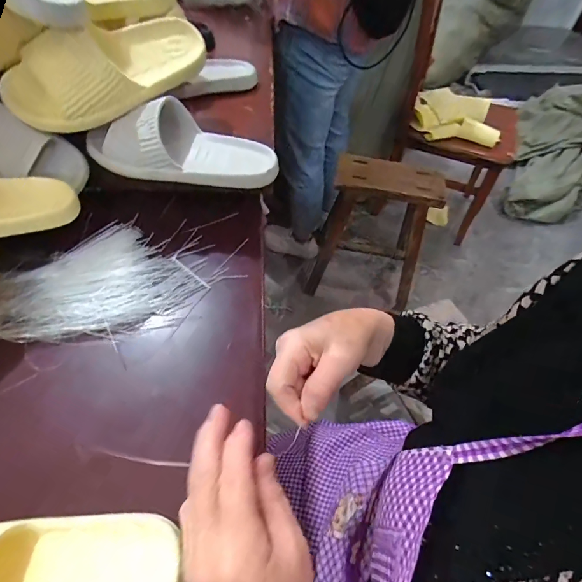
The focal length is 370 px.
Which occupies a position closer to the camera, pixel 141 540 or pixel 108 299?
pixel 141 540

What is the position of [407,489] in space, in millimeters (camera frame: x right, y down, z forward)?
(85, 144, 261)

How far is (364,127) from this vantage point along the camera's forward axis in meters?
1.594

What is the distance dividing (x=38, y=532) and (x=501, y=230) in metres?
2.058

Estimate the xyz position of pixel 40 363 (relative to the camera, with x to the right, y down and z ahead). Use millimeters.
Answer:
(-284, 83, 410)

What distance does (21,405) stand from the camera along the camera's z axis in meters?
0.386

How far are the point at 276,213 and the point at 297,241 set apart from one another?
17.2 cm

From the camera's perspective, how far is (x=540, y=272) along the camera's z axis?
1.576m

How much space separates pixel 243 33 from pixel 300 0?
0.143m

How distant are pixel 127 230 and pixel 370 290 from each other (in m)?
1.153

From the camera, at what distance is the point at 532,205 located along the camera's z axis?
1.824 meters

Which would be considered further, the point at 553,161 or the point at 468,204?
the point at 553,161

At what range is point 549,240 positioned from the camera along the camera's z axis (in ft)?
5.353

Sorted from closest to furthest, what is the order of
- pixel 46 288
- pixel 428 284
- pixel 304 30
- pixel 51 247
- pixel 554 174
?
pixel 46 288, pixel 51 247, pixel 304 30, pixel 428 284, pixel 554 174

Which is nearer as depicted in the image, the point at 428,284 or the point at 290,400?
the point at 290,400

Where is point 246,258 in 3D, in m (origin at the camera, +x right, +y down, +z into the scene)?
(-0.064, -0.046, 0.531)

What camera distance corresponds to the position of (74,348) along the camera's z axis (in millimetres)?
420

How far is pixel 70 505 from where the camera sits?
1.094 feet

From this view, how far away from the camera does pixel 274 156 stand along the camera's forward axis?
20.15 inches

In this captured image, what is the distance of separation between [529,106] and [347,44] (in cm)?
200.2

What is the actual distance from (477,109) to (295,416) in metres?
1.808

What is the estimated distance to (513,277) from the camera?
160.9 cm

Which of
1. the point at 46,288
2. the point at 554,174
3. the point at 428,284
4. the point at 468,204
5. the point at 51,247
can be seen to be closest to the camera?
the point at 46,288
